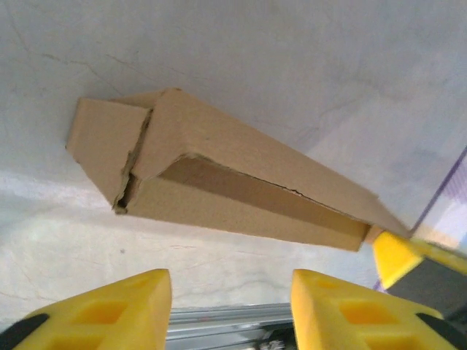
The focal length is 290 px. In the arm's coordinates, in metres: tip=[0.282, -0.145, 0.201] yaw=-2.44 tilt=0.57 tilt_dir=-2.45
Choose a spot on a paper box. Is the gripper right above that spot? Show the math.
Paper box: at (219, 182)
Where the gripper would land: (180, 224)
Gap right in the image ≈ 0.019 m
Gap up in the image ≈ 0.014 m
Image right, in the arm's axes = (cos(yaw), sin(yaw)) = (cos(-2.44), sin(-2.44)) = (-0.764, -0.645)
Image up, in the arm's axes = (-sin(yaw), cos(yaw)) = (0.645, -0.764)
Move = gap right * image right + gap up * image up = 0.019 * (-0.764, -0.645) + 0.014 * (0.645, -0.764) = (-0.005, -0.023) m
Goal = tip + move = (0.282, -0.145) + (-0.005, -0.023) = (0.277, -0.168) m
Length of the move = sqrt((-0.005)^2 + (-0.023)^2) = 0.024 m
Lined up (within 0.02 m)? 0.024 >= 0.02, so no
